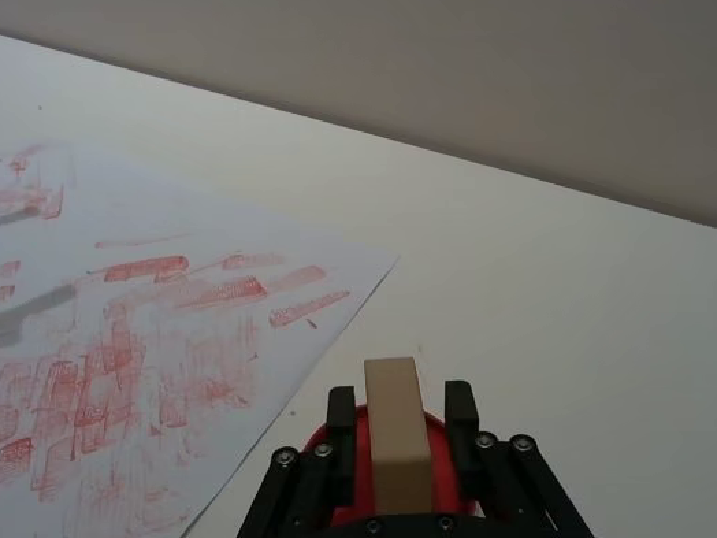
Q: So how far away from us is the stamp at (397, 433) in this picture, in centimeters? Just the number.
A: 14.7
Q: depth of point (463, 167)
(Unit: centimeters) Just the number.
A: 35.8
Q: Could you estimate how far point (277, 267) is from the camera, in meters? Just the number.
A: 0.289
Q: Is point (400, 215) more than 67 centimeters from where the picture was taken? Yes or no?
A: no
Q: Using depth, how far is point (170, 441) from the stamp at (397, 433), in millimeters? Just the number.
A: 109
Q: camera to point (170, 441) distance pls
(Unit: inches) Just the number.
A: 8.4
